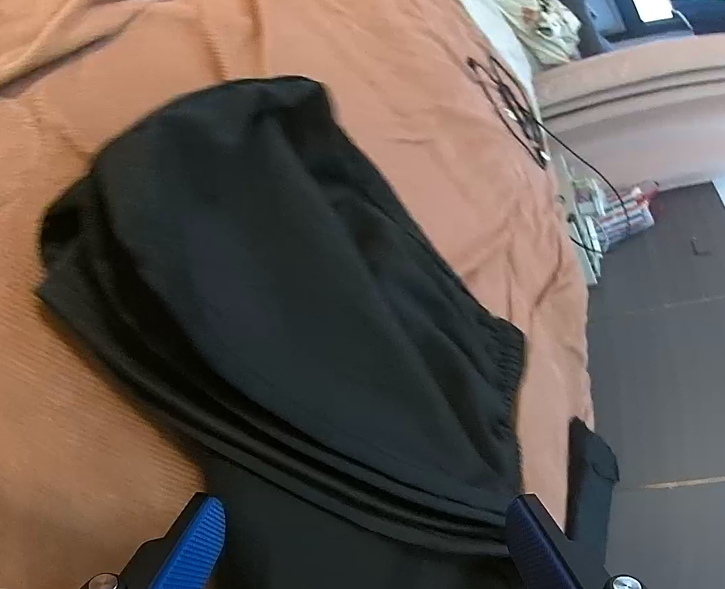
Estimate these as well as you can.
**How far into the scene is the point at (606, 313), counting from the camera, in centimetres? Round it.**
roughly 152 centimetres

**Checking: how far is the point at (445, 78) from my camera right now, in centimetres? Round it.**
roughly 40 centimetres

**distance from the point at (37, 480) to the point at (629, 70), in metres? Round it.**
roughly 1.72 metres

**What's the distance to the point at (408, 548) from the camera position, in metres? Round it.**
roughly 0.15 metres

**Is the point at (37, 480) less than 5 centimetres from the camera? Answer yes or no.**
no

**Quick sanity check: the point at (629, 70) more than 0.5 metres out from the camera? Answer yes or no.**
yes

